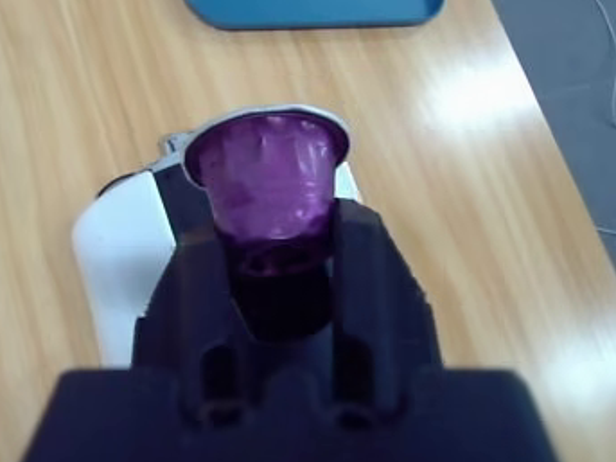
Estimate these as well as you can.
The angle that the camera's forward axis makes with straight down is 25 degrees.
